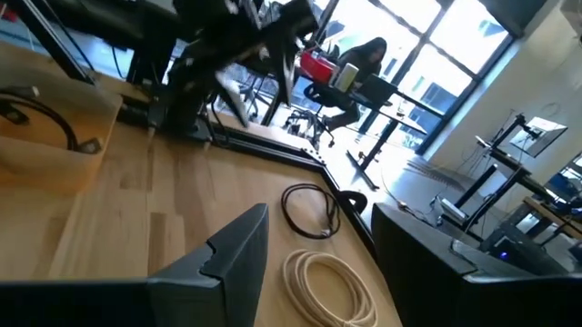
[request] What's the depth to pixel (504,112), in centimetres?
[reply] Pixel (504,112) sits about 482.5 centimetres away.
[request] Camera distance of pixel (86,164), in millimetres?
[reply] Pixel (86,164) sits about 347 millimetres away.
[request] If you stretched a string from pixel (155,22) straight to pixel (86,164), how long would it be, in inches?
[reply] About 24.6 inches.
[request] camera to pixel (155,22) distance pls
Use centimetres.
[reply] The depth is 80.9 centimetres.
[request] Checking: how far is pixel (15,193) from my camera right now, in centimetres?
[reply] The depth is 33.2 centimetres.
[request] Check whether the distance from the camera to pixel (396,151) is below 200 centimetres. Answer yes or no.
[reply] No.
